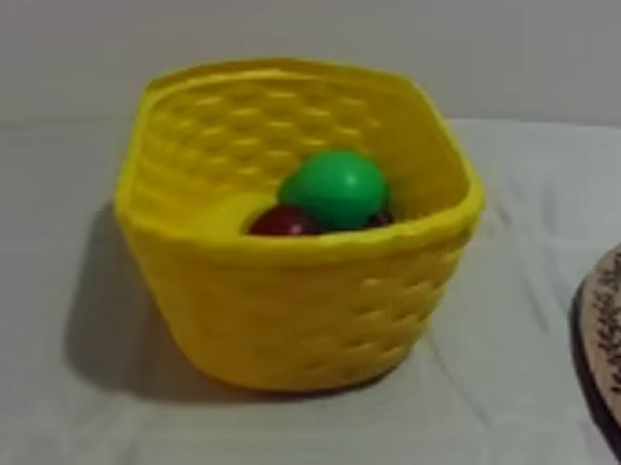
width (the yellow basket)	162 mm.
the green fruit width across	55 mm.
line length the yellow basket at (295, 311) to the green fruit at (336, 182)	143 mm.
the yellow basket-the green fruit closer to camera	The yellow basket.
